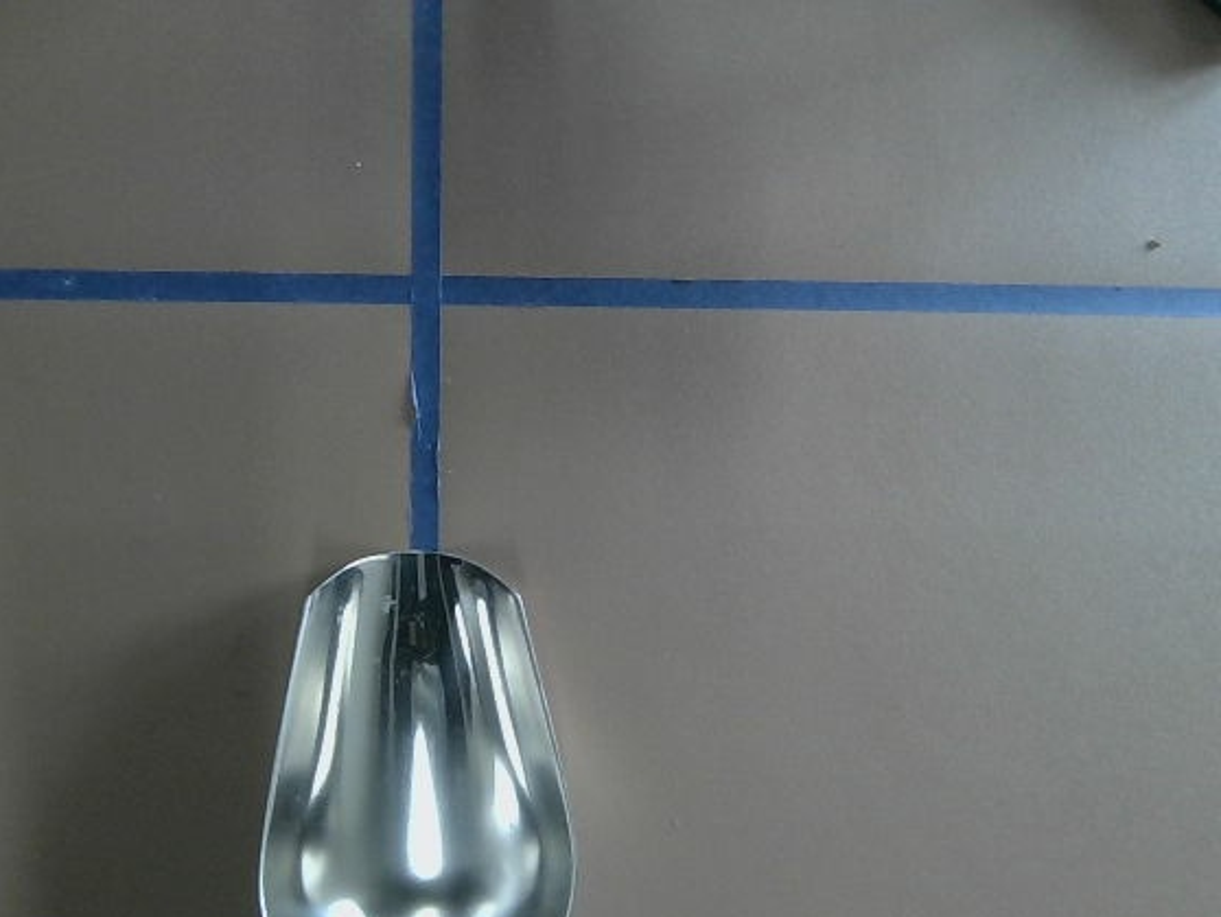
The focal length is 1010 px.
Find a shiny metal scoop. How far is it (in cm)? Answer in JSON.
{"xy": [416, 874], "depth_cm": 32.2}
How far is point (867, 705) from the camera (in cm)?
35.6
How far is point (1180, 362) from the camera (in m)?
0.358
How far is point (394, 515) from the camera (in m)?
0.343
